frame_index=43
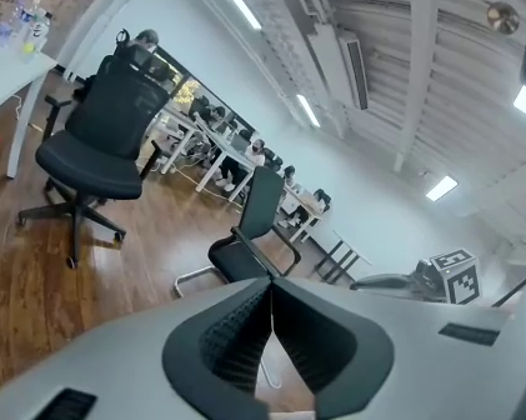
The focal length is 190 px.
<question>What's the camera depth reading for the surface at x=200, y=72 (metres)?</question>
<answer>~3.15 meters</answer>
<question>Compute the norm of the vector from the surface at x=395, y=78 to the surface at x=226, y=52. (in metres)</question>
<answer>~3.31 meters</answer>
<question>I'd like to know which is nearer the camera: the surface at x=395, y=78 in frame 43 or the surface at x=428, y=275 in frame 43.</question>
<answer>the surface at x=428, y=275 in frame 43</answer>
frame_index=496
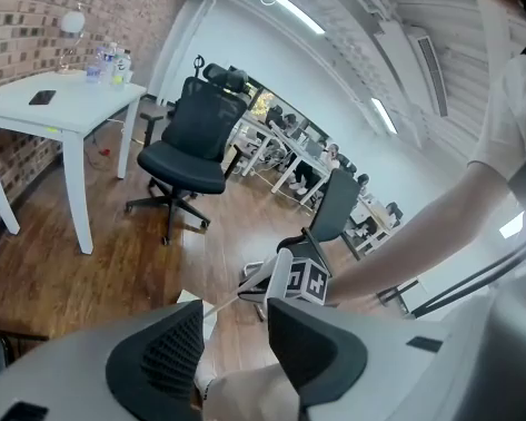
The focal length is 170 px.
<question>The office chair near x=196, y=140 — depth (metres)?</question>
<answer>~1.09 meters</answer>
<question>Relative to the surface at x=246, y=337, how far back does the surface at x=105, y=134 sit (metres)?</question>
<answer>~0.36 meters</answer>
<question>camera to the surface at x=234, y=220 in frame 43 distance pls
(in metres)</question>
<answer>~2.74 meters</answer>
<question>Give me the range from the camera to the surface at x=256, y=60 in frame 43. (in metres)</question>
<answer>~3.07 meters</answer>
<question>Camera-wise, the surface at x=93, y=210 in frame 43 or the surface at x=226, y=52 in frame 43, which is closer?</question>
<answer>the surface at x=93, y=210 in frame 43</answer>
